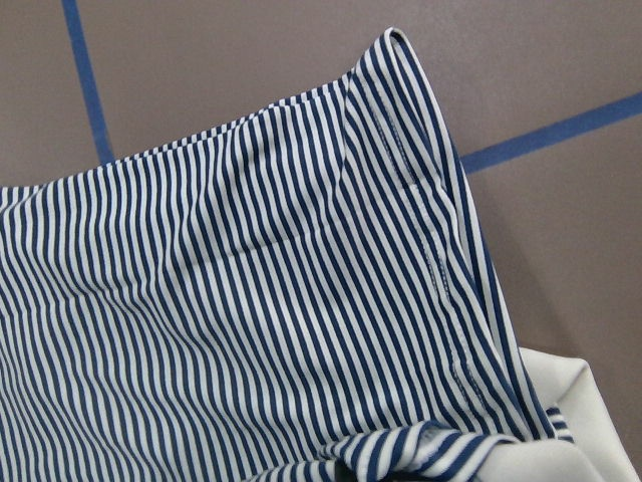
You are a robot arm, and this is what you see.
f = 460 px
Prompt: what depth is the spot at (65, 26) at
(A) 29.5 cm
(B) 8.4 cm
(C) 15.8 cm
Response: (A) 29.5 cm

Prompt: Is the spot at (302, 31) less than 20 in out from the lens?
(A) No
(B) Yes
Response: (B) Yes

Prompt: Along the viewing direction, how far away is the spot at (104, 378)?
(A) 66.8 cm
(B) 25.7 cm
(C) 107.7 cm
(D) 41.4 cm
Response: (B) 25.7 cm

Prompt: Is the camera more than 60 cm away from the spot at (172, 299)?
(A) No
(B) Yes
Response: (A) No

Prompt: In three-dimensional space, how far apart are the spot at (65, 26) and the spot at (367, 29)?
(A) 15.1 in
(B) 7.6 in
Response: (B) 7.6 in

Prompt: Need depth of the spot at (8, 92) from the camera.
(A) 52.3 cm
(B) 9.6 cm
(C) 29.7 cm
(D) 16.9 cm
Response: (C) 29.7 cm

